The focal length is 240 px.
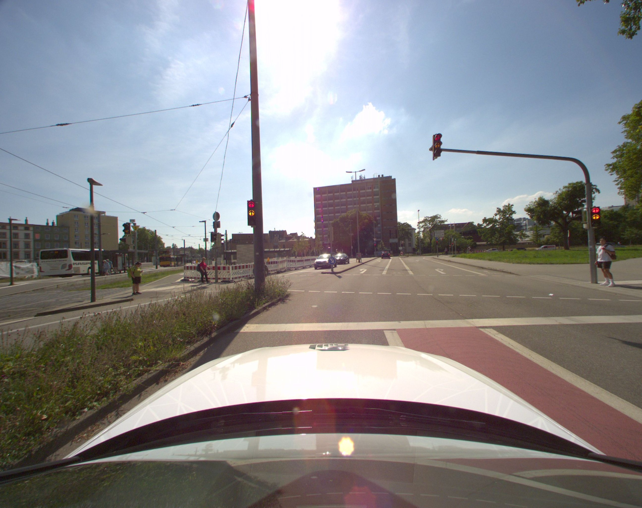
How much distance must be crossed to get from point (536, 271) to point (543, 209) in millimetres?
36012

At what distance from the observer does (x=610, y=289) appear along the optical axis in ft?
28.2

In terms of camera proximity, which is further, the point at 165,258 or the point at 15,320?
the point at 165,258

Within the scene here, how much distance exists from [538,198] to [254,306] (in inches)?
2109

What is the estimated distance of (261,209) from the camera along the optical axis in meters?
8.16

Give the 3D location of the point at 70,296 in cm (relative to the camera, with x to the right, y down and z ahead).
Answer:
(-1272, 215, 1200)

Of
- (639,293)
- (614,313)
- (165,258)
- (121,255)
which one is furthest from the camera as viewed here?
(165,258)

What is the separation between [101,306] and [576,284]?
1858cm

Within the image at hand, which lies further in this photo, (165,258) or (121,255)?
(165,258)

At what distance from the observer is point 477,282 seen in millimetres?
11354

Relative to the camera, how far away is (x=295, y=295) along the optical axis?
352 inches

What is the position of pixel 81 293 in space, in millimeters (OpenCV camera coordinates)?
(-13430, 2218, 13241)

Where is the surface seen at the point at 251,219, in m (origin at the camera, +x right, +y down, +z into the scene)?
(-2.40, -1.05, 7.76)

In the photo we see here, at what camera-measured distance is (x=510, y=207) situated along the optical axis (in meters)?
75.8

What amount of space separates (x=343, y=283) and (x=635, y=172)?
107ft

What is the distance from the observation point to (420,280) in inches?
484

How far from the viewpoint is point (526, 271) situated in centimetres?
1484

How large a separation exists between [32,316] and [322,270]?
1665cm

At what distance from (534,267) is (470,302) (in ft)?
48.4

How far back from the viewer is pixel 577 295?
7.68 meters

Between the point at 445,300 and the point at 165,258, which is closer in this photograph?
the point at 445,300

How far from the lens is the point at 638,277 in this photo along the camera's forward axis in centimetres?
1052

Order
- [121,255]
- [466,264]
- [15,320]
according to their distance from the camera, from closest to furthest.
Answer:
[15,320] < [466,264] < [121,255]
